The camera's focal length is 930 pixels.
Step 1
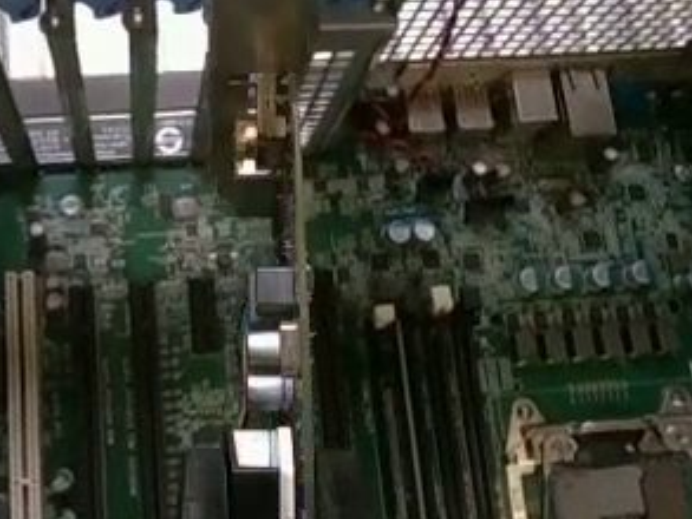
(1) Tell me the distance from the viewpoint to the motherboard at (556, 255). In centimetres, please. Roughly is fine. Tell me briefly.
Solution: 35 cm, roughly.
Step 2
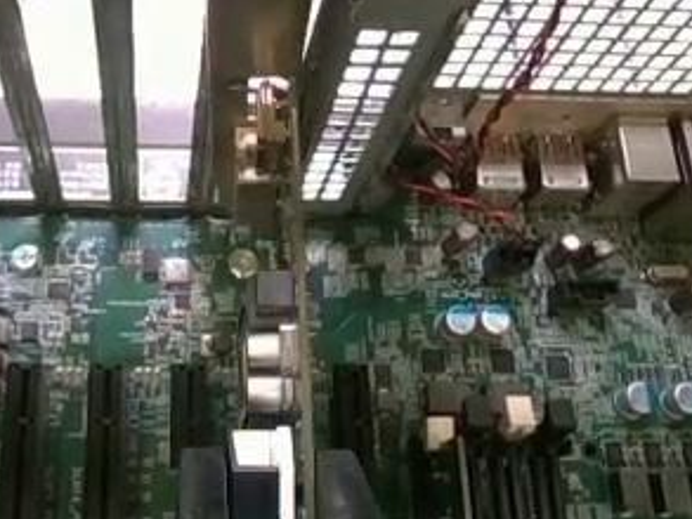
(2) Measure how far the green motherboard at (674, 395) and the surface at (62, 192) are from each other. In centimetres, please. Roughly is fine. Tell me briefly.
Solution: It comes to 17 cm.
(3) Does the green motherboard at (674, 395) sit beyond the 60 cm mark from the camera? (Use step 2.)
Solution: No
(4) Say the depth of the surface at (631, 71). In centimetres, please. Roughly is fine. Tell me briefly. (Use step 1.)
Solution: About 35 cm from the camera.
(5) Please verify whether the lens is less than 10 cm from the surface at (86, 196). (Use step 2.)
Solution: No
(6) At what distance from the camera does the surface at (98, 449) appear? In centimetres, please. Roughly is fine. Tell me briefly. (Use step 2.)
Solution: It's roughly 23 cm from the lens.
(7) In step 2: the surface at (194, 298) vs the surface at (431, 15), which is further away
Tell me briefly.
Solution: It's the surface at (194, 298).
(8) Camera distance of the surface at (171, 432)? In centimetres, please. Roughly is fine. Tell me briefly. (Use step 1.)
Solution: The camera is 31 cm from the surface at (171, 432).
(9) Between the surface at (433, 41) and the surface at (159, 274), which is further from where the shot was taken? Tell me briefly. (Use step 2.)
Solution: The surface at (159, 274) is more distant.
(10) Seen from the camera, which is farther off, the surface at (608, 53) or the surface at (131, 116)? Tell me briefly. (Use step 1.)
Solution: the surface at (608, 53)
